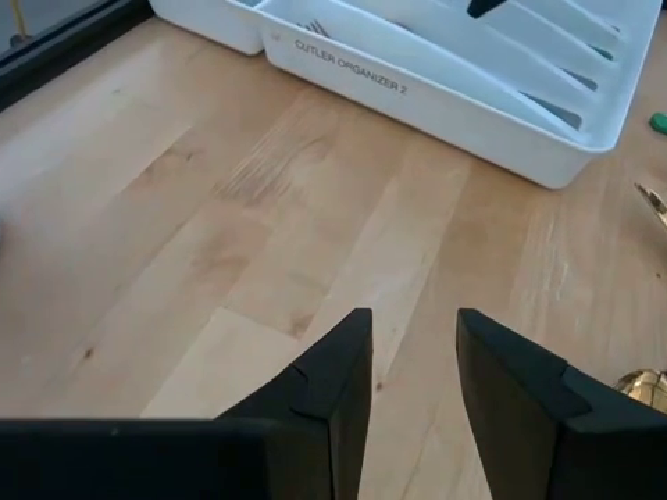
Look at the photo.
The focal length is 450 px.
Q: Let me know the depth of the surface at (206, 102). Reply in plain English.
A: Depth: 0.336 m.
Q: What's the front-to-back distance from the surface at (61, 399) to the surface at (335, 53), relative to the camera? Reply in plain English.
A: Depth difference is 0.111 m.
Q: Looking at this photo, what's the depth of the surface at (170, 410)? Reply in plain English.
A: Its depth is about 0.208 m.
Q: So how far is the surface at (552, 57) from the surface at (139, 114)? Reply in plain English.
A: Roughly 0.343 m.
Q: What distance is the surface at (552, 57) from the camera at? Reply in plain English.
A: That's 0.385 m.
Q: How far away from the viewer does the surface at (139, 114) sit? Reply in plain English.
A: Its depth is about 0.324 m.
